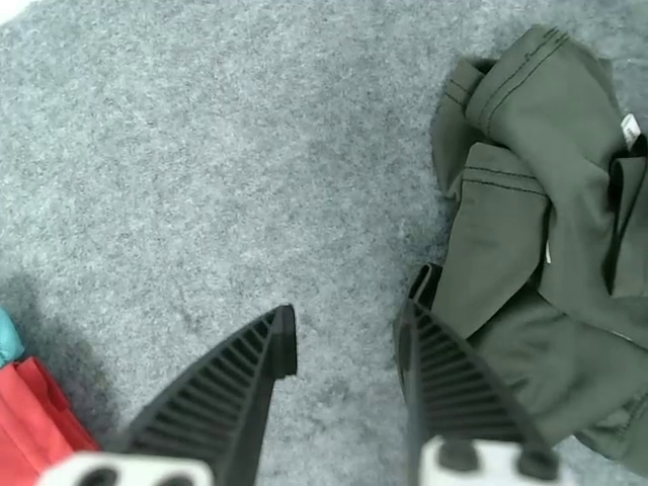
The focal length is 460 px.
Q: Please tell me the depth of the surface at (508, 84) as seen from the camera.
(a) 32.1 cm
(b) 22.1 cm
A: (b) 22.1 cm
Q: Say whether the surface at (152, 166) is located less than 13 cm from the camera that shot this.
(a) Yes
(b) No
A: (b) No
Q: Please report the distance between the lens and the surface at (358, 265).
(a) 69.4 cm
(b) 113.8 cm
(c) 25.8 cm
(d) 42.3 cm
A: (c) 25.8 cm
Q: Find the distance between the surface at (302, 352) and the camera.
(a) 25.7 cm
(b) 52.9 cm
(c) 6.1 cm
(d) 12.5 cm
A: (a) 25.7 cm
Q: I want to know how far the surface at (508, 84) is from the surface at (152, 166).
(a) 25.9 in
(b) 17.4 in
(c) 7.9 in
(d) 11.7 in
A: (c) 7.9 in
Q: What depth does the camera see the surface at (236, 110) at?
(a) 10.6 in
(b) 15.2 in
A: (a) 10.6 in
